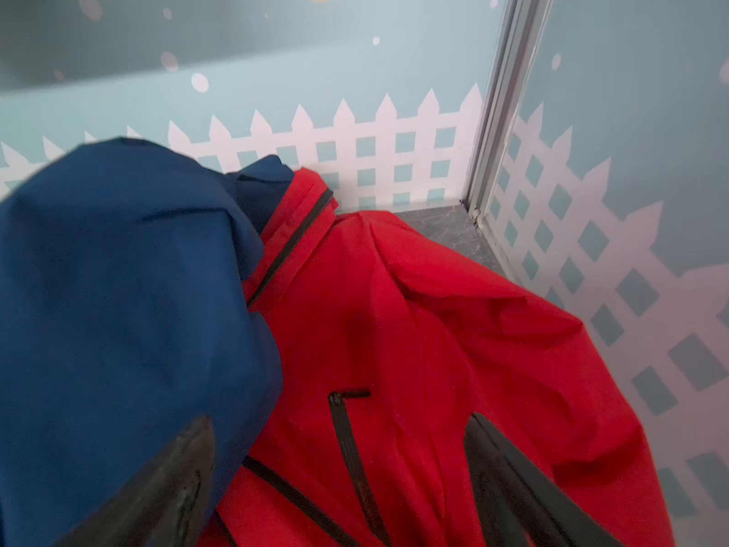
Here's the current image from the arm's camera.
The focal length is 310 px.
Q1. How far does the camera sit from the red jacket @ (429, 308) (millimetres)?
A1. 317

Q2. what is distance of the surface at (524, 143) to the camera
In millimetres, please.
A2. 444

Q3. What's the camera depth reading for the surface at (248, 105) (millimetres)?
A3. 447

Q4. For the surface at (422, 132) and the surface at (330, 60), whose distance to the camera is larger?
A4. surface at (422, 132)

